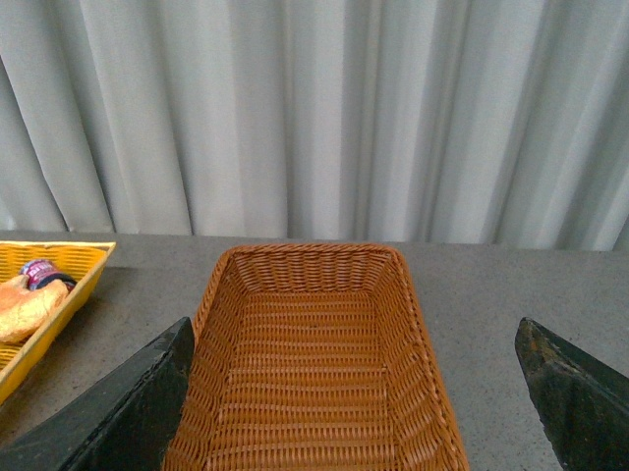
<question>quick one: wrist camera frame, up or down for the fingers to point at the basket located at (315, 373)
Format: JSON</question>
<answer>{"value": "down"}</answer>
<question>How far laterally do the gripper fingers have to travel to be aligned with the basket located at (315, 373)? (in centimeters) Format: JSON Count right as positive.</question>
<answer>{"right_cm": -0.8}</answer>
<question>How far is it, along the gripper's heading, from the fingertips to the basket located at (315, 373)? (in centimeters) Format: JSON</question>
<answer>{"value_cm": 21.7}</answer>
